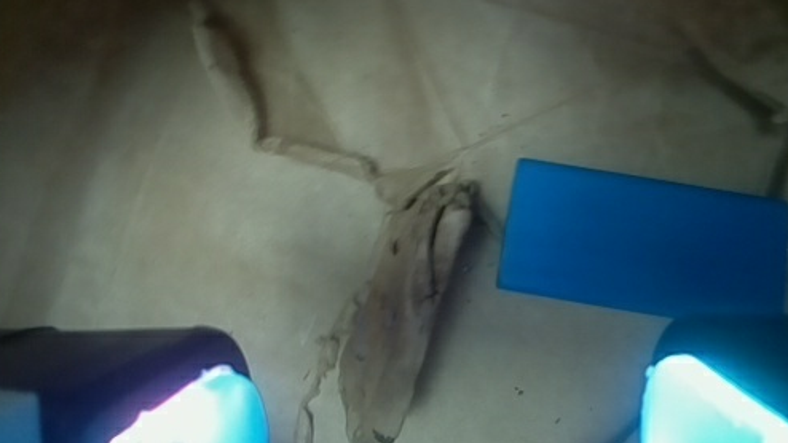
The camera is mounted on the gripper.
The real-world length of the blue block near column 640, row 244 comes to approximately 60 mm.
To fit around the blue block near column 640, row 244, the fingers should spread 28 mm.
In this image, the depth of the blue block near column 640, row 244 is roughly 111 mm.
